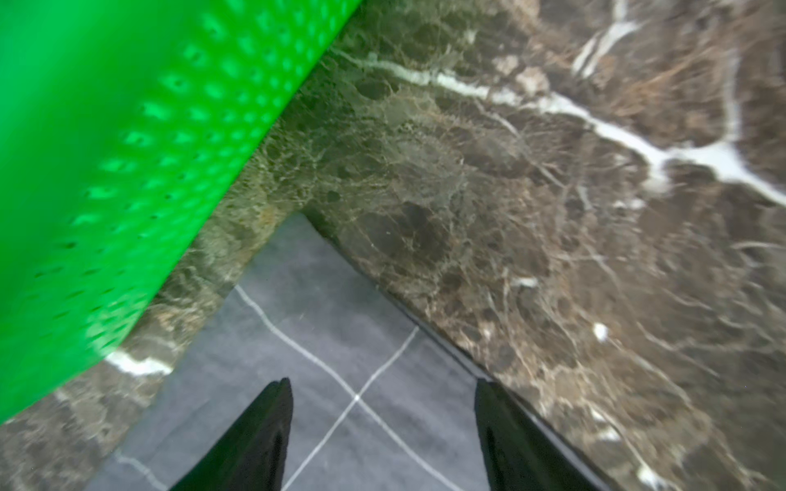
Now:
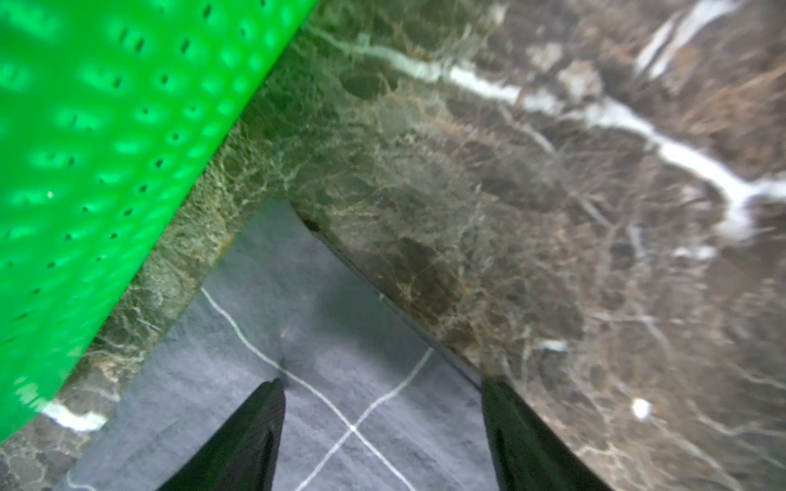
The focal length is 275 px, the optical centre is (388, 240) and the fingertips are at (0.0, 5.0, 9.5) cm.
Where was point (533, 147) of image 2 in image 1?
[501, 130]
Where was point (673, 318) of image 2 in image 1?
[618, 256]
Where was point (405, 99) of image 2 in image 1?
[404, 98]
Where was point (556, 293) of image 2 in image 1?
[526, 240]
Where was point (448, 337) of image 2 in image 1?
[444, 278]
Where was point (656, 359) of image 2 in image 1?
[608, 290]
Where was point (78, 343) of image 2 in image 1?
[141, 302]
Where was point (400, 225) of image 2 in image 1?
[403, 192]
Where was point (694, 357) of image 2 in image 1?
[637, 287]
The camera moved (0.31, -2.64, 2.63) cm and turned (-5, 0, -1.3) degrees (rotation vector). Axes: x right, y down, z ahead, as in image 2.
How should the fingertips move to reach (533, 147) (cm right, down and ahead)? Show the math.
In image 1: (501, 130)
Lens distortion: small
Corrected for the turn = (501, 130) rotated by (5, 0, 1.3) degrees = (508, 104)
Disparity in y = 104 - 147 = -43 px
Pixels from centre = 104 - 240 = -136 px
Depth = (focal length * move down - pixels from centre * move ahead) / disparity = (275 * (-2.64) - (-136) * 2.63) / (-43) = (-726 - (-357.68)) / (-43) = -368.32 / (-43) = 8.6 cm
Right of the camera: about 4.5 cm
Down from the camera: about -2.7 cm
From the fingertips = (right, down, depth) - fingertips = (4.5, -2.7, 8.6) - (0.0, 5.0, 9.5) = (4.5, -7.7, -0.9) cm
If I closed now, would that point be between the fingertips? no
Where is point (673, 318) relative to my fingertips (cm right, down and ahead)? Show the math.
In image 1: (618, 256)
Lens distortion: small
Corrected for the turn = (618, 256) rotated by (5, 0, 1.3) degrees = (617, 237)
Disparity in y = 237 - 318 = -81 px
Pixels from centre = 237 - 240 = -3 px
Depth = (focal length * move down - pixels from centre * move ahead) / disparity = (275 * (-2.64) - (-3) * 2.63) / (-81) = (-726 - (-7.89)) / (-81) = -718.11 / (-81) = 8.9 cm
Right of the camera = (x - centre x) * depth / focal length = (673 - 388) * 8.9 / 275 = 9.2 cm
Down from the camera = (y - centre y) * depth / focal length = (318 - 240) * 8.9 / 275 = 2.5 cm
From the fingertips = (right, down, depth) - fingertips = (9.2, 2.5, 8.9) - (0.0, 5.0, 9.5) = (9.2, -2.5, -0.6) cm
If I closed now, would that point be between the fingertips? no
